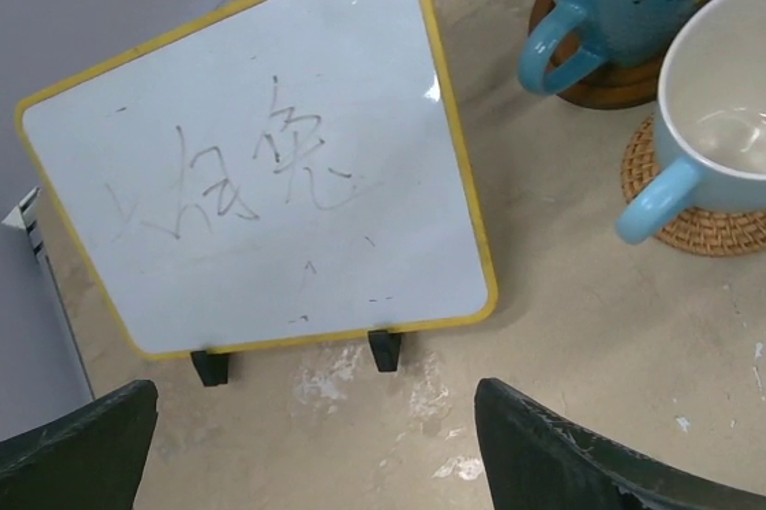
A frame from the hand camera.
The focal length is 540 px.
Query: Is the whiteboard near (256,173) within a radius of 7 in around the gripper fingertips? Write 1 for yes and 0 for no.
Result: 0
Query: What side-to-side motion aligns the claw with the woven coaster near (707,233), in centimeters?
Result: 21 cm right
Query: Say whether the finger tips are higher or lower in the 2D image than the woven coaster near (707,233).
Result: lower
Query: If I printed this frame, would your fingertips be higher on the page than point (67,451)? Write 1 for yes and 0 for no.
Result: 1
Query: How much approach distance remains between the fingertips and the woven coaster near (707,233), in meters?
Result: 0.14 m
